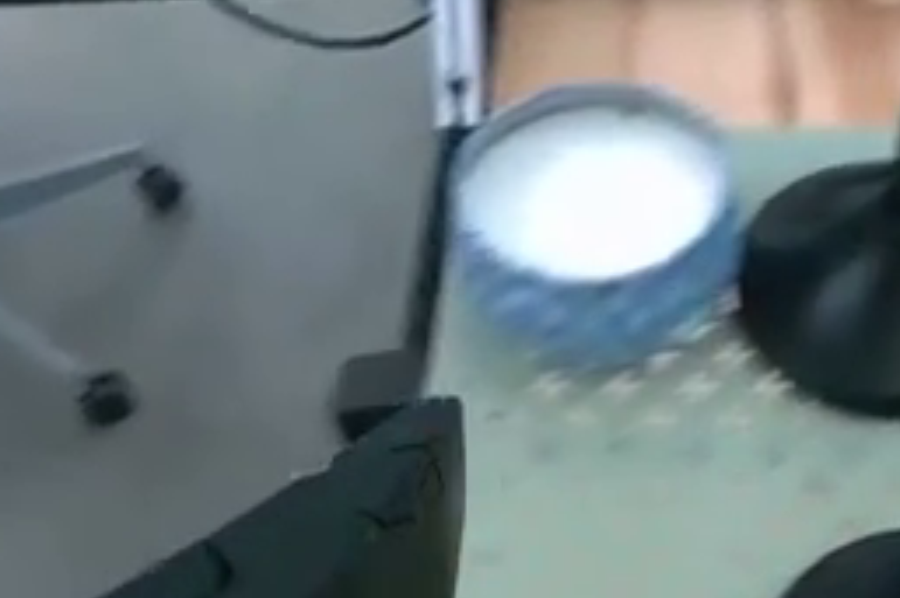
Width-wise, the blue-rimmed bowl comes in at 2.3 inches.
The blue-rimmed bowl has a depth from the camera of 9.3 inches.
